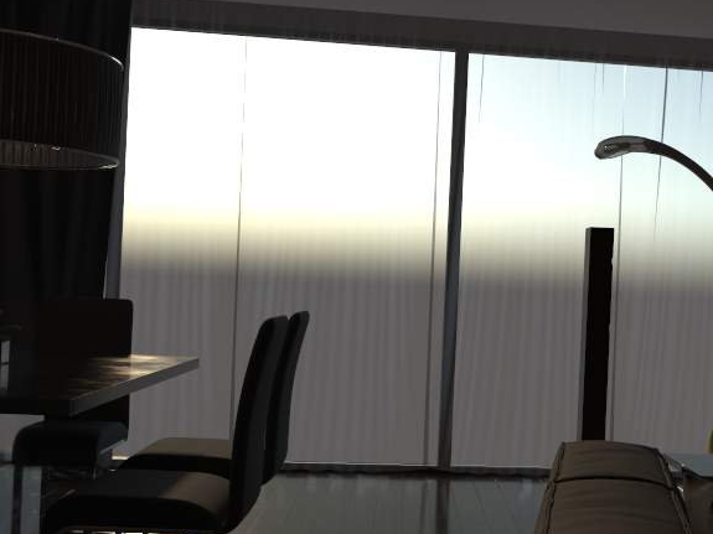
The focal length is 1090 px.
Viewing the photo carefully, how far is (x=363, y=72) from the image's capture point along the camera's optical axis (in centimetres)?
619

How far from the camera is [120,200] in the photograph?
6.16 metres

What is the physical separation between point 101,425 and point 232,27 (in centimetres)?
278

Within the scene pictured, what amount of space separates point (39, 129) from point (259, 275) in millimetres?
3084

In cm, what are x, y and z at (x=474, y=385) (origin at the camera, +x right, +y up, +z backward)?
(68, -69, -626)

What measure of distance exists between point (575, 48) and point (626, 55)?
0.31 metres

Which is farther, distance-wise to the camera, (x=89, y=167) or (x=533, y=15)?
(x=533, y=15)

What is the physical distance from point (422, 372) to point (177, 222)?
5.26ft

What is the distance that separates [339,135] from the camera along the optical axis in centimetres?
621

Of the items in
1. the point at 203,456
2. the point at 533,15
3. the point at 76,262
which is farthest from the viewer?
the point at 76,262

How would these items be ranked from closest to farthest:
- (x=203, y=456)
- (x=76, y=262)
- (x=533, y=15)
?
(x=203, y=456) < (x=533, y=15) < (x=76, y=262)

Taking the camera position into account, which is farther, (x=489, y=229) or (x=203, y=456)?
(x=489, y=229)

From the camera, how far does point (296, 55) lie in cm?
623

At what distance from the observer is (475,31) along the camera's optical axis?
20.6 ft

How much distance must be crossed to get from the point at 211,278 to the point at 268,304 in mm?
351

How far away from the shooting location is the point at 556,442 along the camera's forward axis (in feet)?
20.5

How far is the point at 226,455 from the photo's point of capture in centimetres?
361

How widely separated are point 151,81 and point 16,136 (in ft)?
10.4

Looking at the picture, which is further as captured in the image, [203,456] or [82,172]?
[82,172]

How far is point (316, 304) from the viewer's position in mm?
6216

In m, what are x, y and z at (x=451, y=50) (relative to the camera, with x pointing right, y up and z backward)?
(0.55, 1.24, -6.26)

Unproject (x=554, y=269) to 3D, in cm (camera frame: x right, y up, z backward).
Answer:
(116, -1, -630)

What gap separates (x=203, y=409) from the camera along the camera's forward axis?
6.13 m
